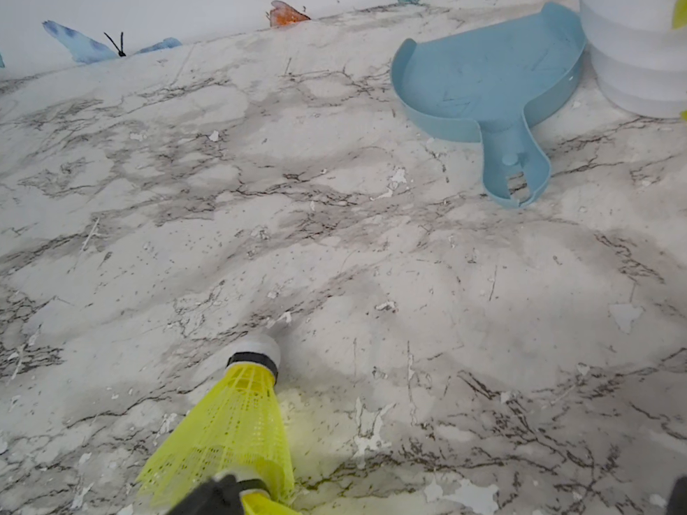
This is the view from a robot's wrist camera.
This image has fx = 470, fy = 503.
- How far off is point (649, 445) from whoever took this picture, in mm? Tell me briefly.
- About 177 mm from the camera.
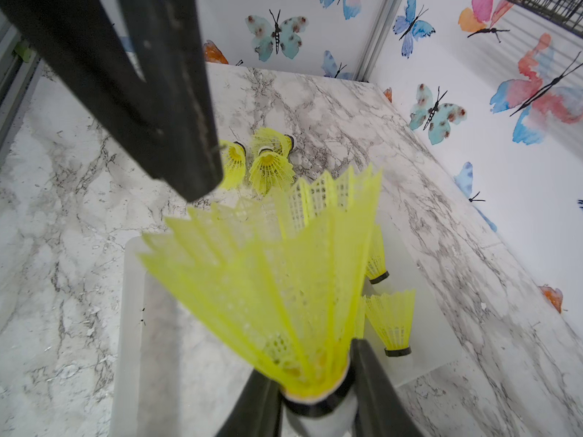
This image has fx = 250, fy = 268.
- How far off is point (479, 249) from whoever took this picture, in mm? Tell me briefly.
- About 393 mm from the camera.
